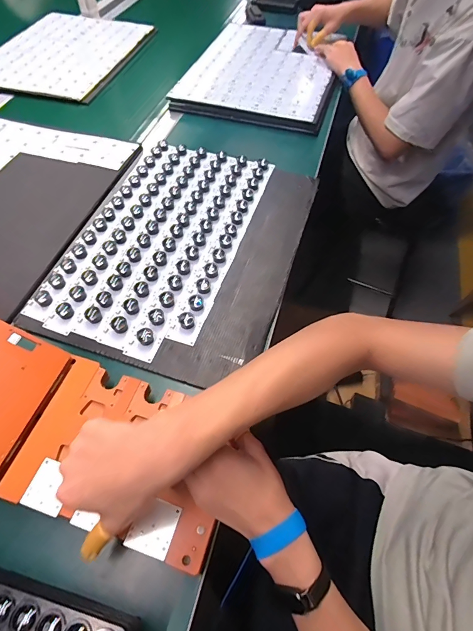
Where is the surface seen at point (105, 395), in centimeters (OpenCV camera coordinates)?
(-16.1, 9.8, 44.3)

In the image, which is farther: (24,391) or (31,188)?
(31,188)

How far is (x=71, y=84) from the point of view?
918 millimetres

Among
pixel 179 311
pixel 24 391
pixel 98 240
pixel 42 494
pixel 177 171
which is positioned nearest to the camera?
pixel 42 494

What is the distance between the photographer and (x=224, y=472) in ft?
1.158

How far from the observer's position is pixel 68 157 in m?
0.749

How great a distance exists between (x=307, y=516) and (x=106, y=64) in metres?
1.174

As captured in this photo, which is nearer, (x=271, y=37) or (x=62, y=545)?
(x=62, y=545)

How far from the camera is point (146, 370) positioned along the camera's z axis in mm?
490

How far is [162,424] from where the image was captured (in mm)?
308

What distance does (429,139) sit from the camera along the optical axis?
0.835 m

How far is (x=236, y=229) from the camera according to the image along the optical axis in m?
0.625

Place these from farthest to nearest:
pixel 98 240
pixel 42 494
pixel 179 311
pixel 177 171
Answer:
pixel 177 171
pixel 98 240
pixel 179 311
pixel 42 494

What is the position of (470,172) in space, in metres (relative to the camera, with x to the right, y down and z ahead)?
(0.965, -0.589, 1.486)

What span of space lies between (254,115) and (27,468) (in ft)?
2.637

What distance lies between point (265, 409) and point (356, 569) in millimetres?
328

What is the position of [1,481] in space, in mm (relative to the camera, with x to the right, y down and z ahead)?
(-249, 176, 382)

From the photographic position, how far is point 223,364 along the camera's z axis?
1.623 feet

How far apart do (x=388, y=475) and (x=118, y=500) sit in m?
0.436

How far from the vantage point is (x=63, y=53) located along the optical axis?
3.322ft

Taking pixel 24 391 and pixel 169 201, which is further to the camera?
pixel 169 201

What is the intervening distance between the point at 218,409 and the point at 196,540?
0.146m

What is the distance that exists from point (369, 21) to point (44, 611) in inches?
57.21
